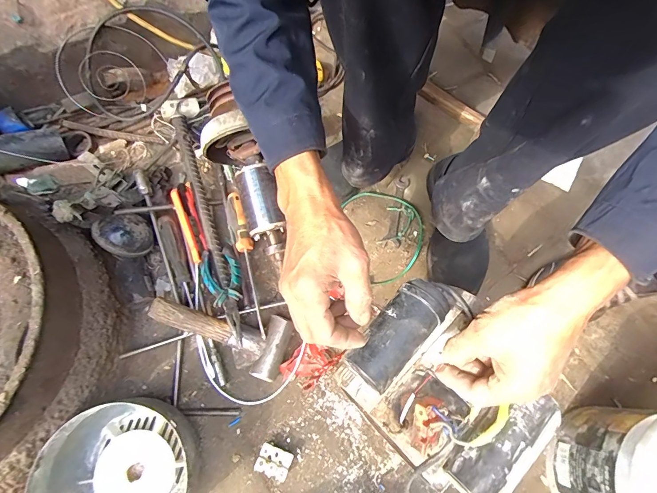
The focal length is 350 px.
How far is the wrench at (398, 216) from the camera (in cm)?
63.3
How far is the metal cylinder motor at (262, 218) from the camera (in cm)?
56.3
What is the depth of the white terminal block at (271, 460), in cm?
48.8
